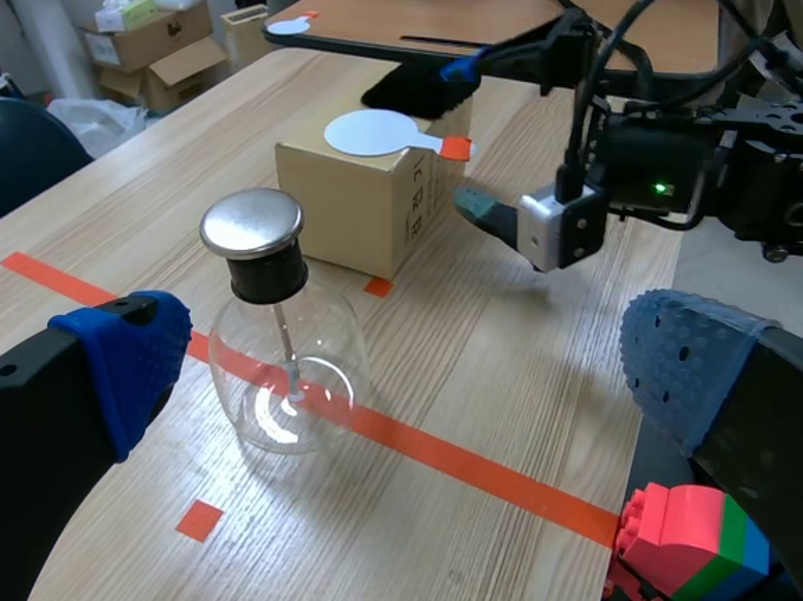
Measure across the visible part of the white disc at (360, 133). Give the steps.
True size: about 6.8 cm
Edge pixels: (325, 133), (417, 133)
Apparent size = 417 - 325 = 92 px
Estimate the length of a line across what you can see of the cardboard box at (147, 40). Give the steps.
True size: about 47.9 cm
Edge pixels: (91, 53), (211, 26)
Apparent size = sqrt((211 - 91)^2 + (53 - 26)^2) = 123 px
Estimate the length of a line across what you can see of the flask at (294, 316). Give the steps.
True size: about 8.0 cm
Edge pixels: (210, 335), (348, 304)
Apparent size = sqrt((348 - 210)^2 + (335 - 304)^2) = 141 px
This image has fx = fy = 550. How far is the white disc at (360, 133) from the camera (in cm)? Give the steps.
Depth = focal length * true size / apparent size = 550 * 6.8 / 92 = 40.7 cm
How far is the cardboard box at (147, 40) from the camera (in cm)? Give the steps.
Depth = focal length * true size / apparent size = 550 * 47.9 / 123 = 214.2 cm
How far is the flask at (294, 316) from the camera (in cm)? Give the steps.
Depth = focal length * true size / apparent size = 550 * 8.0 / 141 = 31.2 cm
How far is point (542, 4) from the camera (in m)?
0.873
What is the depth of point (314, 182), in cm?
41.4
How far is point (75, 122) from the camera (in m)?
1.924
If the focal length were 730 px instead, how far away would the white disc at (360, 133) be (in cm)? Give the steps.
Depth = focal length * true size / apparent size = 730 * 6.8 / 92 = 54.0 cm
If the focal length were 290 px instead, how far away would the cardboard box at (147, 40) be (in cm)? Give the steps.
Depth = focal length * true size / apparent size = 290 * 47.9 / 123 = 112.9 cm
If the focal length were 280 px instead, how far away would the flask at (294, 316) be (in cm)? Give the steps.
Depth = focal length * true size / apparent size = 280 * 8.0 / 141 = 15.9 cm
